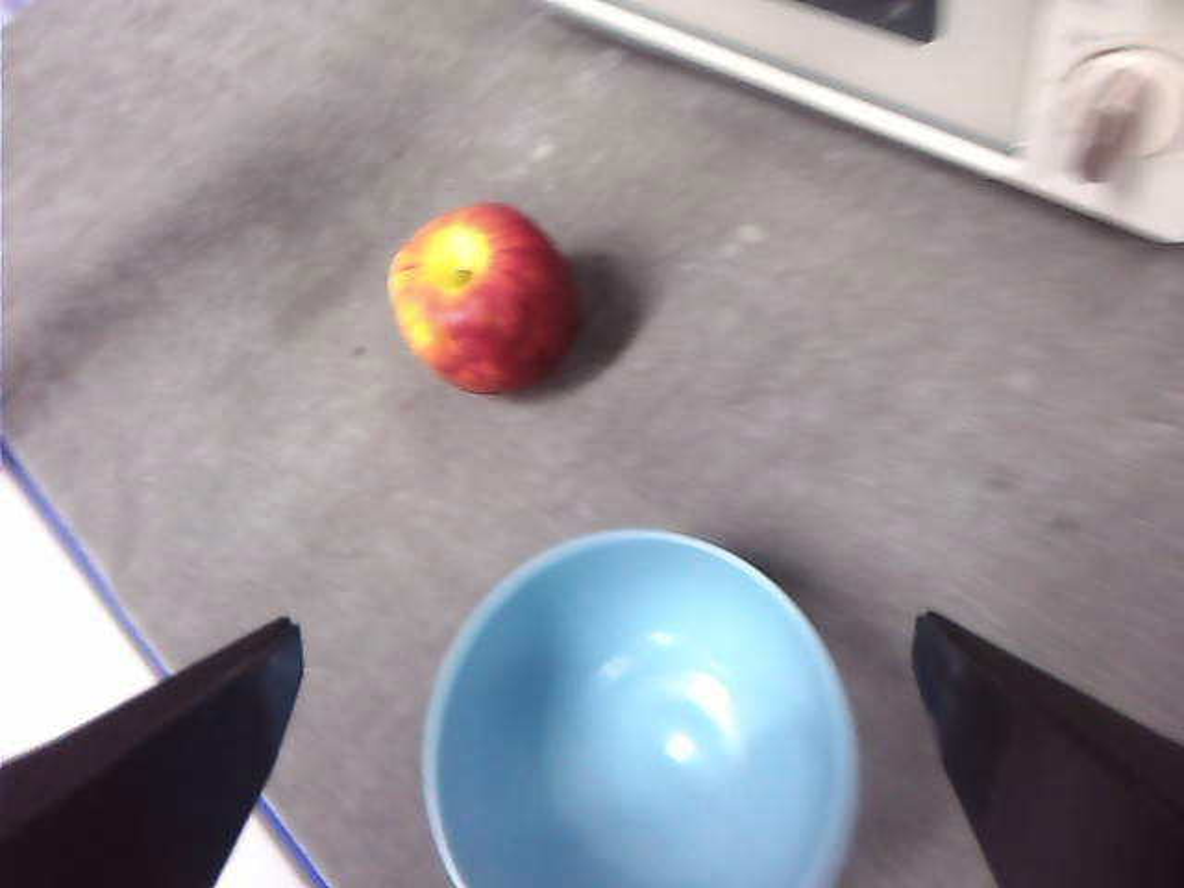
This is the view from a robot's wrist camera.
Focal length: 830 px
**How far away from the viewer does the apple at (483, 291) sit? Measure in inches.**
12.3 in

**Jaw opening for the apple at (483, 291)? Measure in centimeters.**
6.9 cm

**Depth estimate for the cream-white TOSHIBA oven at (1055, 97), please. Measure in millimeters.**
266 mm

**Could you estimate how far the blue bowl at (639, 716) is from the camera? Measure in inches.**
11.4 in

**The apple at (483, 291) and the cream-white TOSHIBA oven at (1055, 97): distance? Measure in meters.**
0.201 m

